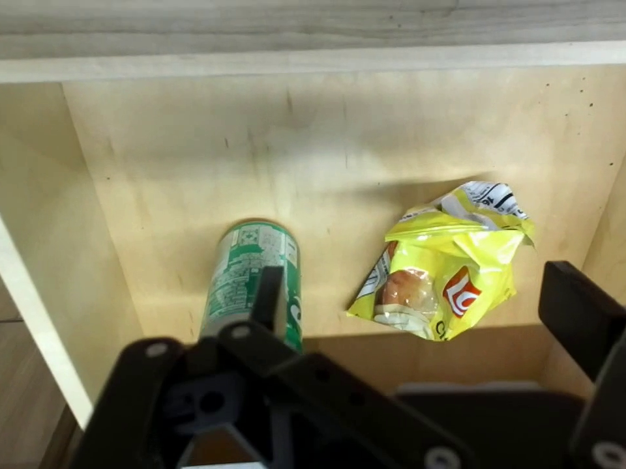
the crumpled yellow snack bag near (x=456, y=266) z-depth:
28 cm
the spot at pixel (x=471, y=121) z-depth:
29 cm
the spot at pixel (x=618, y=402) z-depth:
8 cm
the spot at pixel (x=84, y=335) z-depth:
31 cm
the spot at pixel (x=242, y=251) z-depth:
29 cm
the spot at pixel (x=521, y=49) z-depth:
15 cm
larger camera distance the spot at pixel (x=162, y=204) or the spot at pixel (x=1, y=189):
the spot at pixel (x=162, y=204)
